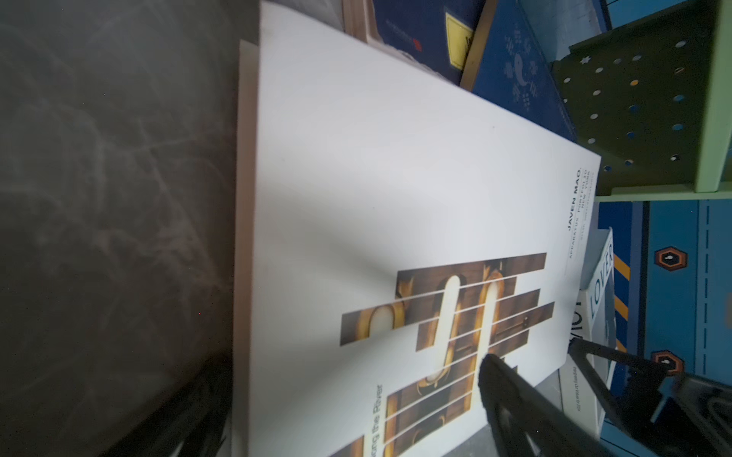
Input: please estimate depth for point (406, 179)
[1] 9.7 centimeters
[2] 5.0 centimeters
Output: 1
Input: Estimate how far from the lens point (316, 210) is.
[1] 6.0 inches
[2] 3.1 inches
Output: 2
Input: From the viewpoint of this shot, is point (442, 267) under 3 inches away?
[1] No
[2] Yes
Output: 1
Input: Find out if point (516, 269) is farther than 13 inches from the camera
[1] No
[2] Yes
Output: 1
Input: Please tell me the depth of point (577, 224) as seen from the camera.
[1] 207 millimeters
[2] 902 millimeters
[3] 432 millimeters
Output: 1
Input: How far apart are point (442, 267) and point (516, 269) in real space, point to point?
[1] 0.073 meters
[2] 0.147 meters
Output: 1
